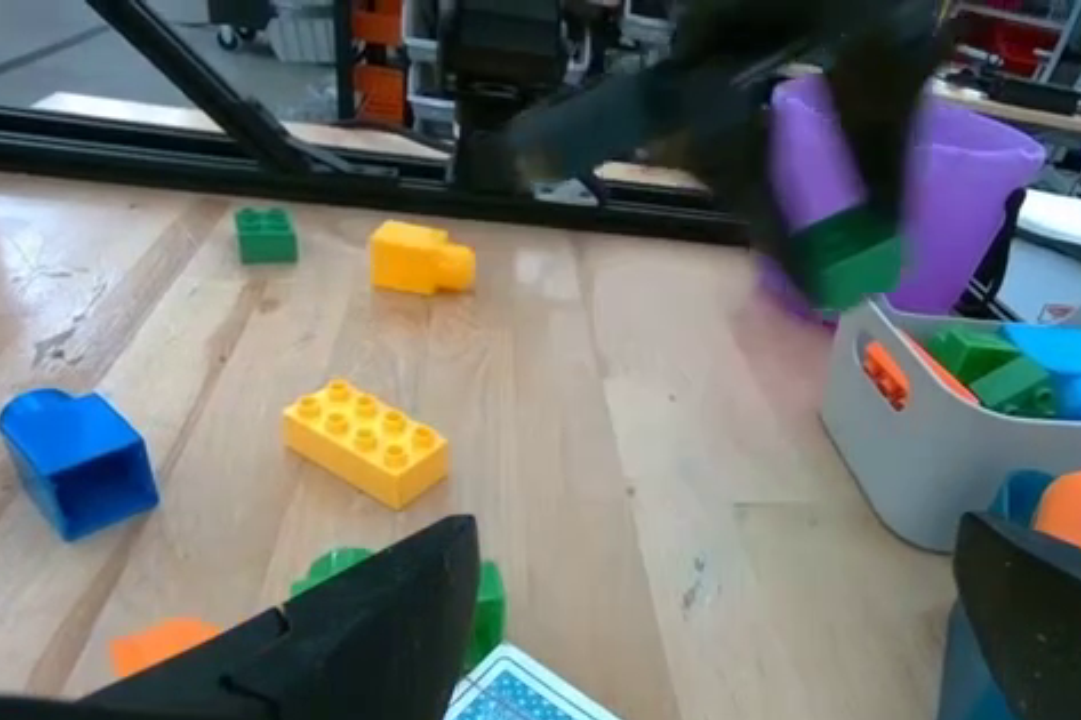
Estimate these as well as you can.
1. Is the yellow brick at (x=348, y=433) small enough across to fit between gripper fingers set to 2 inches?
a: No
b: Yes
b
2. To end up at the green brick at (x=261, y=225), does the yellow brick at (x=348, y=433) have to move farther from the camera or closer to it?
a: farther
b: closer
a
3. quick one: in the image, would the yellow brick at (x=348, y=433) go down or up to get to the green brick at (x=261, y=225)?
a: up
b: down
a
4. which way should the green brick at (x=261, y=225) move sideways to be horizontally centered in the image? select one please.
a: left
b: right
b
